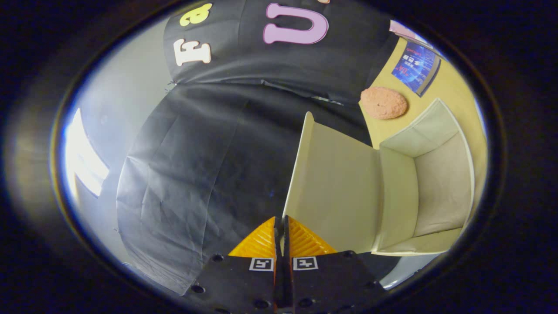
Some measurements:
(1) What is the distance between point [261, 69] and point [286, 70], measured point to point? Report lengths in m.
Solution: 0.145 metres.
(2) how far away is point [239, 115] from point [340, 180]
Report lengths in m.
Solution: 0.640 metres.
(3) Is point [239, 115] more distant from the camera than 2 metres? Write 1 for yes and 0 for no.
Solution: 0
